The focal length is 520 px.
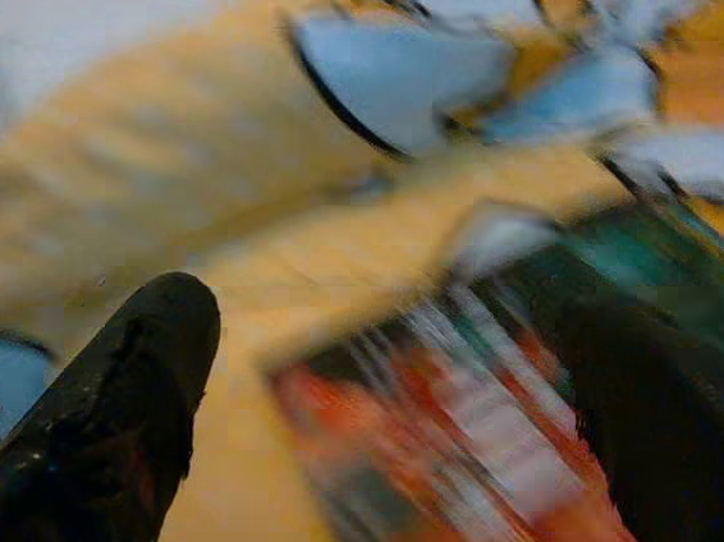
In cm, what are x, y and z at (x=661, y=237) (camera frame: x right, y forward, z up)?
(13.8, 24.2, 1.6)

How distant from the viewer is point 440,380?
0.20m

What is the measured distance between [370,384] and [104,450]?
0.15 metres

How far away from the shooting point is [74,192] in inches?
9.45

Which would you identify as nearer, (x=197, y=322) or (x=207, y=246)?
(x=197, y=322)

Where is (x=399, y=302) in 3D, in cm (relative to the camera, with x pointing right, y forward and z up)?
(1.6, 22.6, -1.4)

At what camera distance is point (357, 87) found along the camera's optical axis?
10.50 inches

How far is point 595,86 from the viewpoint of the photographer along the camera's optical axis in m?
0.34

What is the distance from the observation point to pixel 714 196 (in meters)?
0.26

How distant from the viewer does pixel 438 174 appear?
0.28 m

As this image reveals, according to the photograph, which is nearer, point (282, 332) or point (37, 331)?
point (282, 332)

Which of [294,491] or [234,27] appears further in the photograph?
[234,27]

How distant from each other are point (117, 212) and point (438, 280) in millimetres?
157

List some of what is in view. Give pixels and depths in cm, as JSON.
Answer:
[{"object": "green-red packet", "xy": [504, 407], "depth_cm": 19.3}]

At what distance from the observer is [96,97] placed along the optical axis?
24.2 centimetres

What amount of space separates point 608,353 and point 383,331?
13.4cm

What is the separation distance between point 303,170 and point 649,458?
9.08 inches

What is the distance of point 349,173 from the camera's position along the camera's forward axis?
0.28 meters
